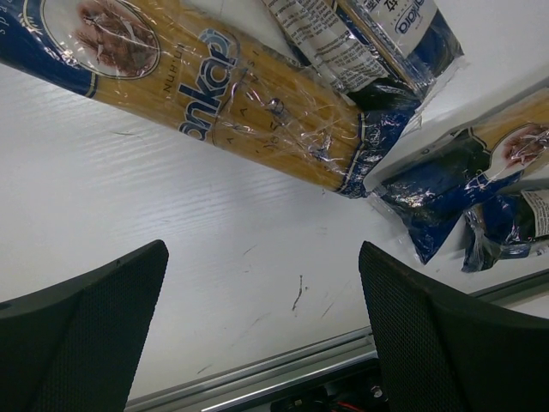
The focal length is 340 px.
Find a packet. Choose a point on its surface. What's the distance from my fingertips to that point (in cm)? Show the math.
Where the fingertips would meet: pixel (260, 247), depth ≈ 14.9 cm
Packet: pixel (159, 60), depth ≈ 17.4 cm
Ahead = object depth − fingertip depth = 17.4 − 14.9 = 2.5 cm
Right of the fingertips ≈ -5.4 cm
Down from the fingertips ≈ -9.4 cm
Distance = √(ahead² + right² + down²) = √(2.5² + (-5.4)² + (-9.4)²) = 11.1 cm
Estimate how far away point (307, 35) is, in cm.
19.4
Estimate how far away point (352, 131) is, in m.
0.205
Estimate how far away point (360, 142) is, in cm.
20.8
